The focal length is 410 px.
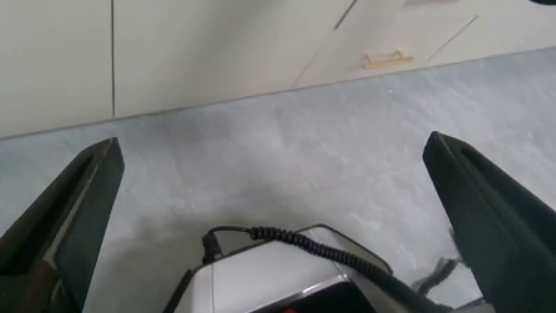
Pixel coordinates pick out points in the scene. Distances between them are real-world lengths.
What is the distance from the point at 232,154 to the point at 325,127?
251mm

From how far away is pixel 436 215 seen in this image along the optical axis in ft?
3.628

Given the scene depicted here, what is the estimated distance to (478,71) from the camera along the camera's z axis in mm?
1275

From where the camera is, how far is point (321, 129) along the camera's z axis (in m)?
0.982

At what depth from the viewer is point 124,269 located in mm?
736

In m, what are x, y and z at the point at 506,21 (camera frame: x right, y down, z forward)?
(0.531, -0.314, 1.000)

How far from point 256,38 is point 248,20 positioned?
49 millimetres

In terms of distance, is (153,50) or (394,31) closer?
(153,50)

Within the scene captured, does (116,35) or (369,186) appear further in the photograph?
(369,186)

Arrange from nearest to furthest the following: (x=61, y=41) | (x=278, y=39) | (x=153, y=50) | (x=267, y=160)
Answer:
1. (x=61, y=41)
2. (x=153, y=50)
3. (x=278, y=39)
4. (x=267, y=160)

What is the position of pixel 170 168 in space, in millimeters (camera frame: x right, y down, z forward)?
(-215, 24, 800)

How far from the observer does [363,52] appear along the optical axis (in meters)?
0.829

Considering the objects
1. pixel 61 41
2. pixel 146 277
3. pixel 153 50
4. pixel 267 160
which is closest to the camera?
pixel 61 41

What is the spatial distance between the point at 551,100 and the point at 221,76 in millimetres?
1268

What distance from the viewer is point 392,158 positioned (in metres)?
1.068

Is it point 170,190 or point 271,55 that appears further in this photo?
point 170,190

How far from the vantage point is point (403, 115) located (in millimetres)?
1107

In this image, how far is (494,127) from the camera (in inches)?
50.07

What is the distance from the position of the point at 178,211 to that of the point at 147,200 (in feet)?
0.214

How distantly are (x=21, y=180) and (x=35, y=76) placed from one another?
295 mm

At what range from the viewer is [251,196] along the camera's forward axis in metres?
0.875

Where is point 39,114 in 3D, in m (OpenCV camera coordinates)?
(-0.335, -0.060, 0.549)

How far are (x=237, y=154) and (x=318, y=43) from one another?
11.97 inches
